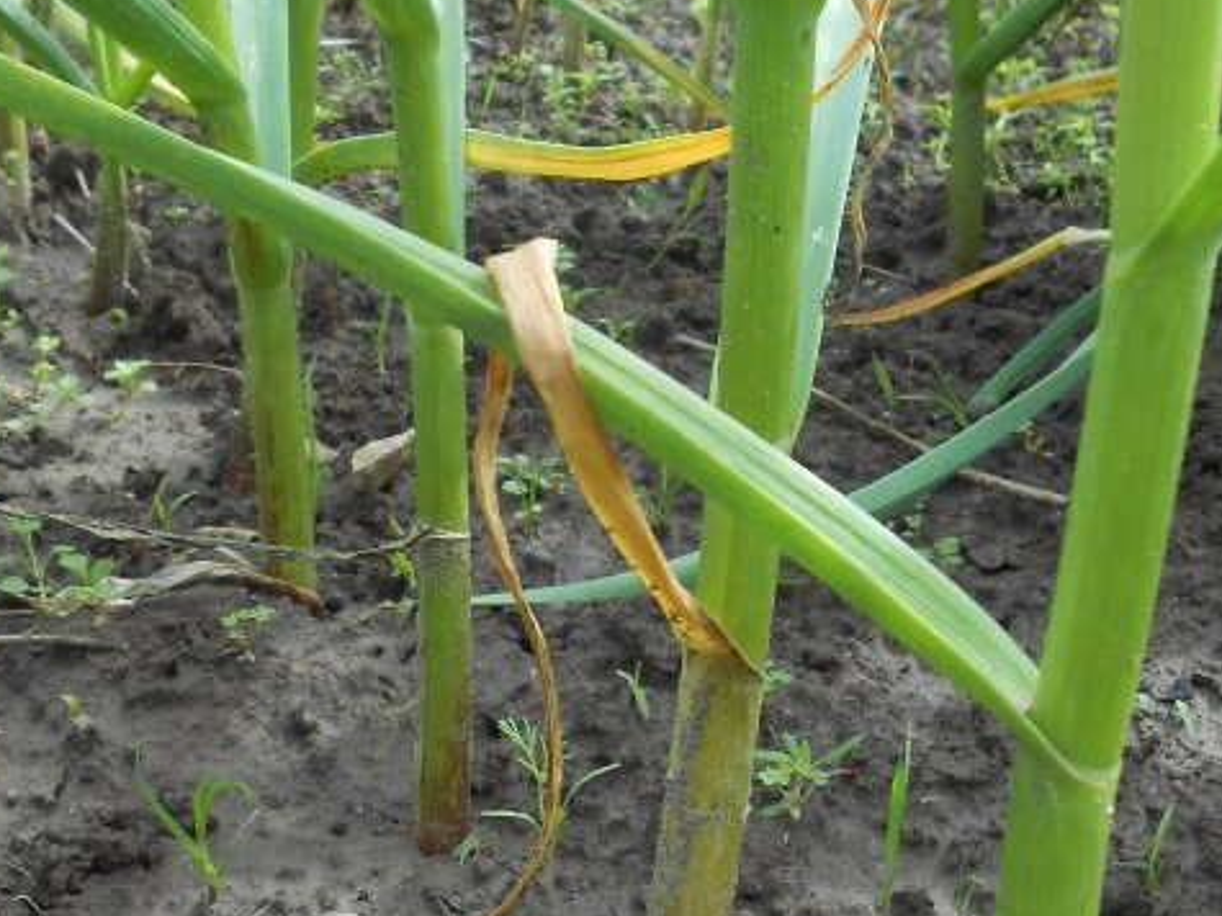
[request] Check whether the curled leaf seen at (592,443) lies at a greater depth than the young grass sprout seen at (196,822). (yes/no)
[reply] No.
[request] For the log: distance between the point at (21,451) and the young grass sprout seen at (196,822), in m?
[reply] 0.165 meters.
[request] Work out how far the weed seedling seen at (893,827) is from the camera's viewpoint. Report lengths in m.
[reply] 0.540 meters.
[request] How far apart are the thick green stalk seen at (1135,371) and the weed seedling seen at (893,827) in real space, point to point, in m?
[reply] 0.178 meters.
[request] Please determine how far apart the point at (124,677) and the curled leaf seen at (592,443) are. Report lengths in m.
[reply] 0.239 meters.
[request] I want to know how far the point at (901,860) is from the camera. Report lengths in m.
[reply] 0.561 meters.
